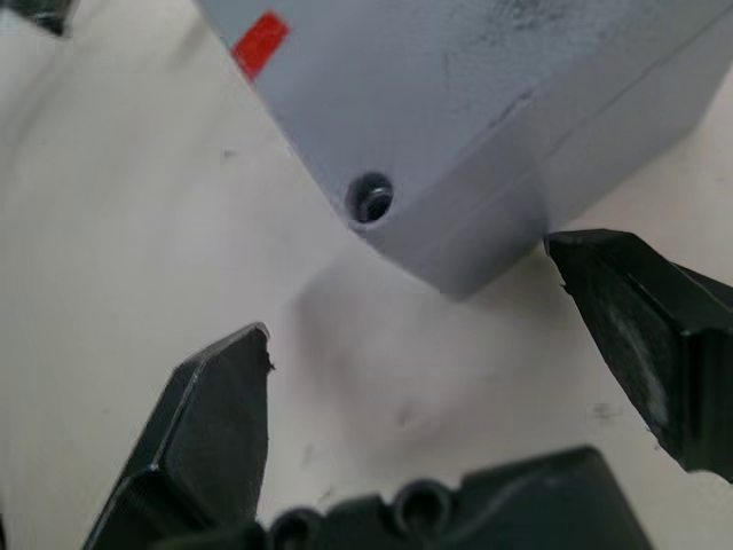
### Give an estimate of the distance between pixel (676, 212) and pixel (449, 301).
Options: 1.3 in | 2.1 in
2.1 in

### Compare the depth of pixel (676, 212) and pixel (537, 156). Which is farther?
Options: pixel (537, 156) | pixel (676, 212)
pixel (676, 212)

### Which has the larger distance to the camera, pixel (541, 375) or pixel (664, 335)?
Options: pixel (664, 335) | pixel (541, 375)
pixel (541, 375)

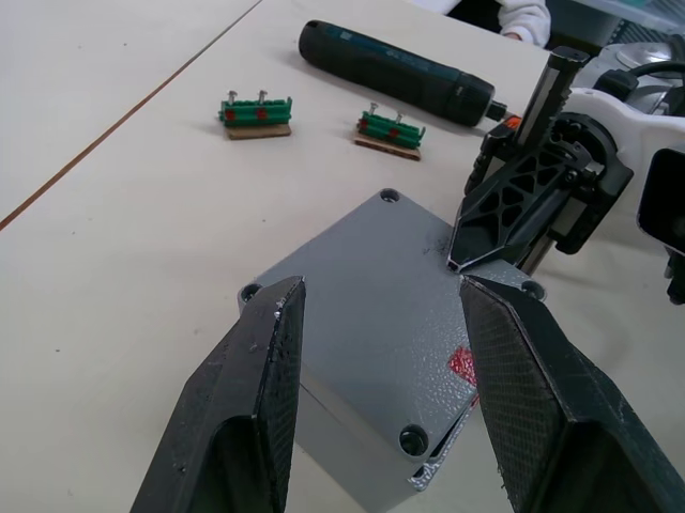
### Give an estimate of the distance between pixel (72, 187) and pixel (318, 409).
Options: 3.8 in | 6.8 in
6.8 in

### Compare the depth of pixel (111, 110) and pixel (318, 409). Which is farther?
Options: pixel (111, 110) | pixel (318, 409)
pixel (111, 110)

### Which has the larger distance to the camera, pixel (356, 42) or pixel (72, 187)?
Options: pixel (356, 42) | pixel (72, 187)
pixel (356, 42)

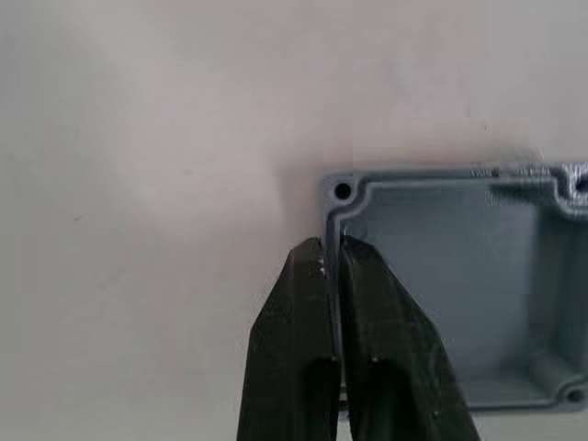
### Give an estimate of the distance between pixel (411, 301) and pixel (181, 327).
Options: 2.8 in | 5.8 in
2.8 in

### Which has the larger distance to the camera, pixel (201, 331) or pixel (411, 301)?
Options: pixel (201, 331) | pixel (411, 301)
pixel (201, 331)

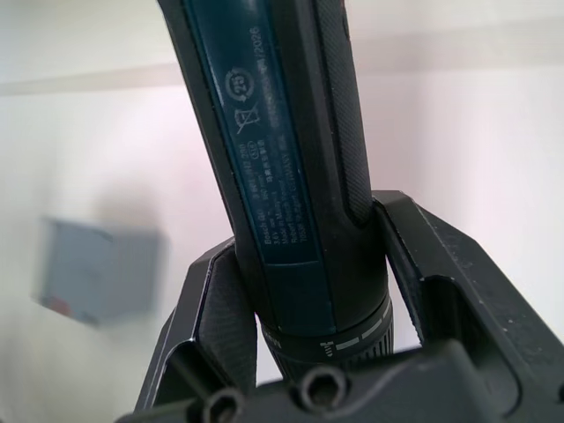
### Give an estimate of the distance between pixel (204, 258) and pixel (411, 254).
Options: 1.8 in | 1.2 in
1.8 in

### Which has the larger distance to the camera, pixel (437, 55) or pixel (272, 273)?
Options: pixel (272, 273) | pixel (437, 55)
pixel (437, 55)

